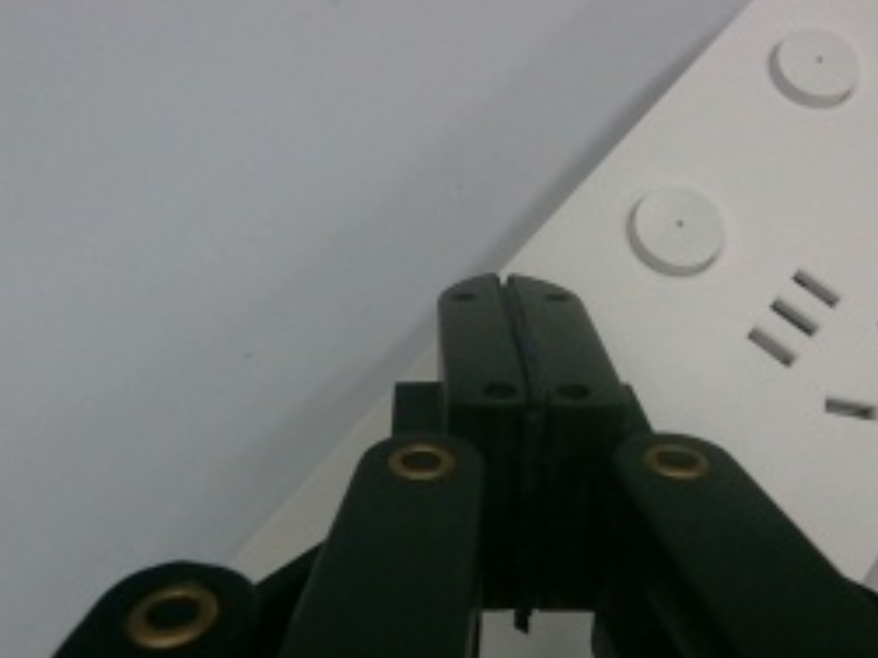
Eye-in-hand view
Operator: Pulling a blind down over this picture from the top, which disappears first: the round button seen at (813, 57) or the white power strip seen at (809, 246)?
Robot: the round button
Operator: Would a gripper entering from the left border of the photo reach the white power strip sooner than one entering from the right border?
Robot: no
Operator: The white power strip lands on which side, right or left, if the image is flipped side-to-side?
Robot: left
